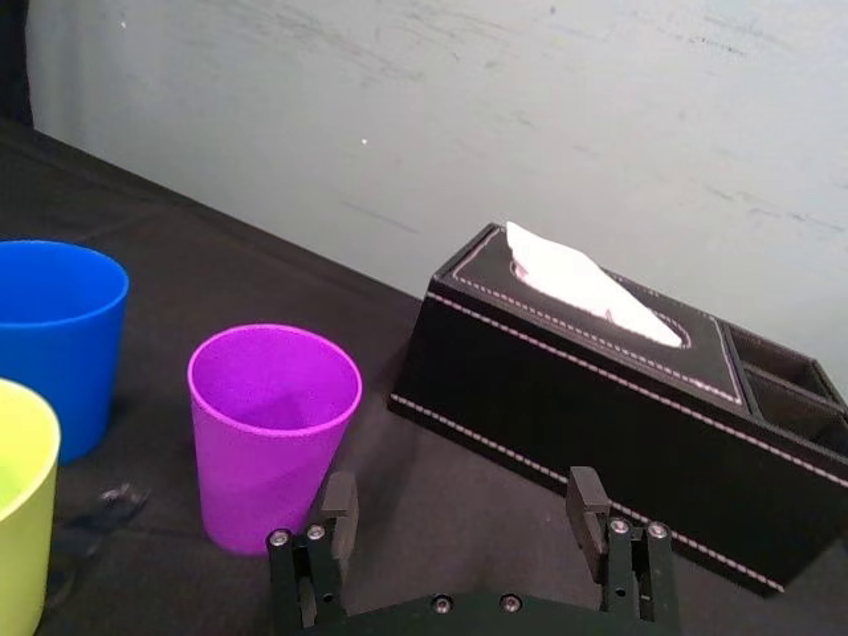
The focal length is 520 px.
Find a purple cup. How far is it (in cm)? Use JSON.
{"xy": [274, 390], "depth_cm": 23.4}
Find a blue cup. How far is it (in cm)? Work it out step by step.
Position in the image: (62, 292)
Edges: (64, 244), (64, 461)
Span in the image = 461 − 244 = 217 px
Actual span ≈ 9.5 cm
Depth = focal length × actual span ÷ span in the image = 520 × 9.5 ÷ 217 = 22.8 cm
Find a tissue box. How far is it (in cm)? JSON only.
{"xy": [713, 437], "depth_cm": 25.6}
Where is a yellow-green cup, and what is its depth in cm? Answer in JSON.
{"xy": [28, 418], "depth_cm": 15.5}
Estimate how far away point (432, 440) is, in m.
0.31
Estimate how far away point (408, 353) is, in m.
0.30
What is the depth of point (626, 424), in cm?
27.0
